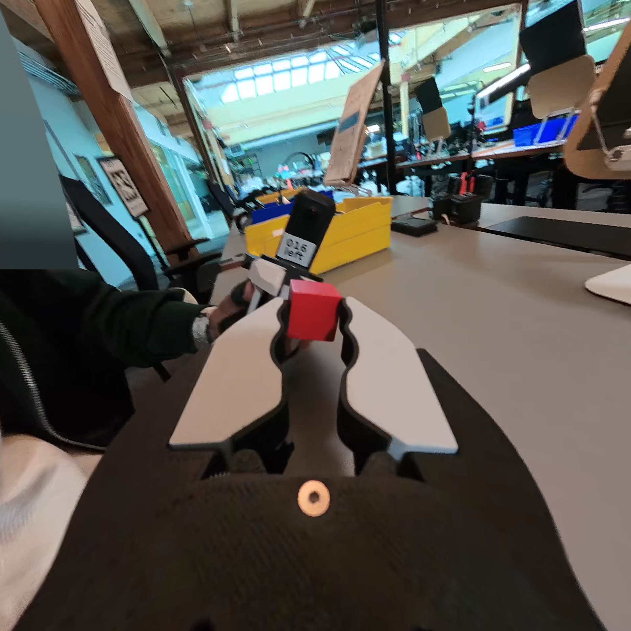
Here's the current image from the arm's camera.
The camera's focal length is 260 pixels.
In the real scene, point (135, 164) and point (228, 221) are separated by 280.0 centimetres, point to point.
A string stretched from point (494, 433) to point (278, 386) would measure 5.8 centimetres.
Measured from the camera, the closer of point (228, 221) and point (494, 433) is point (494, 433).
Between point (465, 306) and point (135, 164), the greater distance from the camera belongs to point (135, 164).
